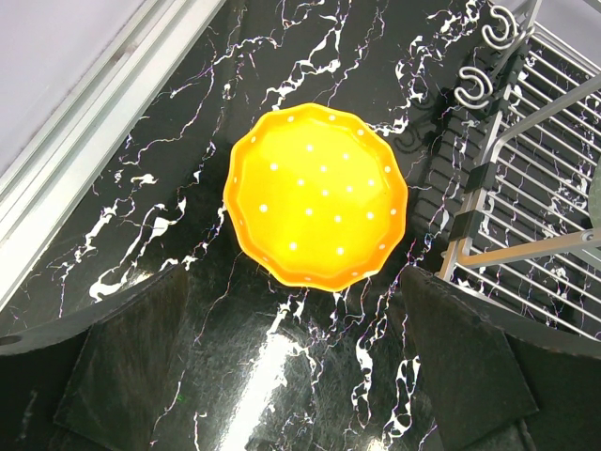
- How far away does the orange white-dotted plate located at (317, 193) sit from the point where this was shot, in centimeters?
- 38.7 cm.
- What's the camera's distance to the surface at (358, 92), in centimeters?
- 43.5 cm.
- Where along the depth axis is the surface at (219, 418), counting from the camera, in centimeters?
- 33.4 cm.
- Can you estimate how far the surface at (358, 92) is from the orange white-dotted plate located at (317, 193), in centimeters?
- 14.3 cm.
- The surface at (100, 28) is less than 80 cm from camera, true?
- Yep.
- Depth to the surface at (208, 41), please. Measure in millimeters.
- 396 mm.
